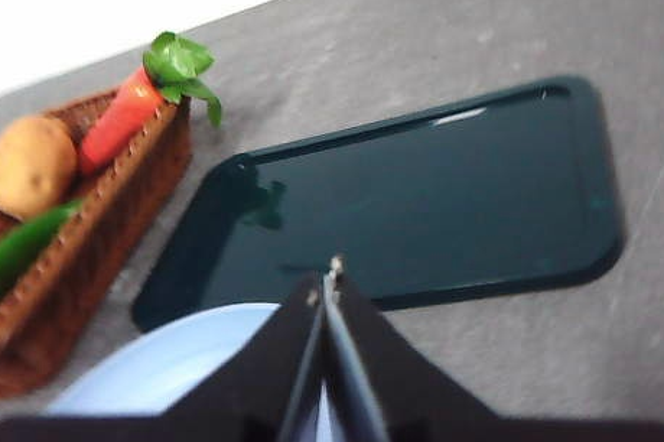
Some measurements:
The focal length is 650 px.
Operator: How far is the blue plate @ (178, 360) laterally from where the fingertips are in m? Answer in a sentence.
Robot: Measured sideways from the fingers, the position of the blue plate @ (178, 360) is 0.073 meters left.
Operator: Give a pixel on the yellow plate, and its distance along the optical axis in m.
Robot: I can't find the yellow plate in this picture.
